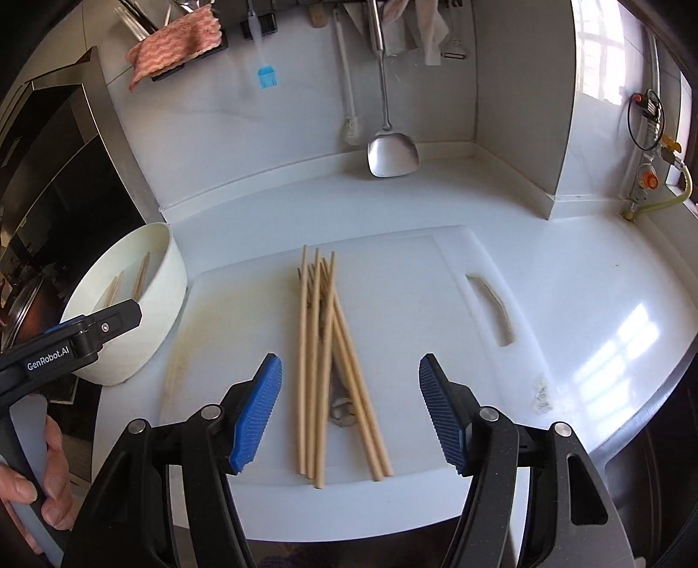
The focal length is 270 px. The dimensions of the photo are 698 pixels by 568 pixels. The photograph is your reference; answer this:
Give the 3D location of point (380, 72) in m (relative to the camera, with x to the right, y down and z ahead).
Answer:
(0.050, -0.383, 0.336)

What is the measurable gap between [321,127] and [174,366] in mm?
481

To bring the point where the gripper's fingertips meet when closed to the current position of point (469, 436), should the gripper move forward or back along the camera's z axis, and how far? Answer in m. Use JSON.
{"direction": "back", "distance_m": 0.063}

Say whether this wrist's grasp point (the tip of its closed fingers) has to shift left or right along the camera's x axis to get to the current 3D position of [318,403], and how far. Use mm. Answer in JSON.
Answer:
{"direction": "left", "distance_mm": 28}

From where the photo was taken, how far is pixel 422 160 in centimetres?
51.4

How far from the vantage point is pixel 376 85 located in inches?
15.49

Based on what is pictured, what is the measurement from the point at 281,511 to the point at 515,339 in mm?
262

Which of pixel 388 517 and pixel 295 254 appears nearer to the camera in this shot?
pixel 388 517

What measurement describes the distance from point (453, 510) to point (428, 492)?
2.7 centimetres

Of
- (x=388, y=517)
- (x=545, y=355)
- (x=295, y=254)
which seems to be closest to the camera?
(x=388, y=517)

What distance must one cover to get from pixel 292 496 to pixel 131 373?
25.9 centimetres

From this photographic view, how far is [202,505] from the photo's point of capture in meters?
0.039

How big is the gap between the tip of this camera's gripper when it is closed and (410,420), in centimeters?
10.2

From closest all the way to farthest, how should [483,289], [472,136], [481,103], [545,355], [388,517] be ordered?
[388,517] < [545,355] < [483,289] < [481,103] < [472,136]

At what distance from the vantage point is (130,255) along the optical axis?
38.5cm

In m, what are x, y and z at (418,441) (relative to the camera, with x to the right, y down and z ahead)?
(0.053, 0.112, 0.184)

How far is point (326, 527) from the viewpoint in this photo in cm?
15.0

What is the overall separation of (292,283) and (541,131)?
467 mm

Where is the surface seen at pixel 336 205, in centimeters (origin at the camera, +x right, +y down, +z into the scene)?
(-2.4, -15.2, 42.5)

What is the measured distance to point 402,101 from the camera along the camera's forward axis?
424 mm

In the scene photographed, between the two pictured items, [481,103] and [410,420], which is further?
[481,103]

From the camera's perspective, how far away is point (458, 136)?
0.490 m

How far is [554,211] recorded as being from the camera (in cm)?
33.6

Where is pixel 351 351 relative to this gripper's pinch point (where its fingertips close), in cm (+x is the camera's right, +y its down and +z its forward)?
(-0.1, 1.0, 10.5)

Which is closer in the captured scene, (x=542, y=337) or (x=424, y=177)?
(x=542, y=337)

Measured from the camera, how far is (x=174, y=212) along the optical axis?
19.86 inches

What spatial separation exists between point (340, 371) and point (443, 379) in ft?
0.476
